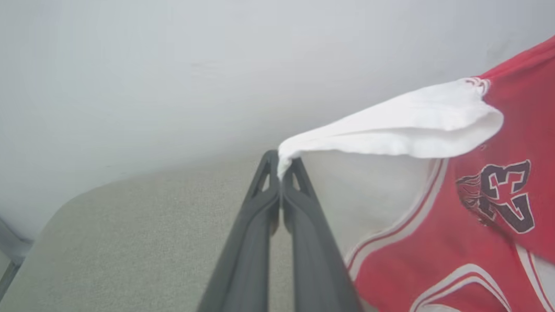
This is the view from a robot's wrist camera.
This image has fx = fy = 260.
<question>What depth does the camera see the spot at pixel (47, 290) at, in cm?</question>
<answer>I'd say 34.8 cm.</answer>
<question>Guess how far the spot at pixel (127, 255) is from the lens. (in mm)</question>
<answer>Close to 372 mm.</answer>
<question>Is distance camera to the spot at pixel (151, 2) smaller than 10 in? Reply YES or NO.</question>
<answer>NO</answer>
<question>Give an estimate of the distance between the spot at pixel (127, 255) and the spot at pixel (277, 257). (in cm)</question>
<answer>About 21.2 cm apart.</answer>
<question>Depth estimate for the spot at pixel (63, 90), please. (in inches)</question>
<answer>Around 20.8 in.</answer>
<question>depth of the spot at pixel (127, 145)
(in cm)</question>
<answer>Looks like 62.6 cm.</answer>
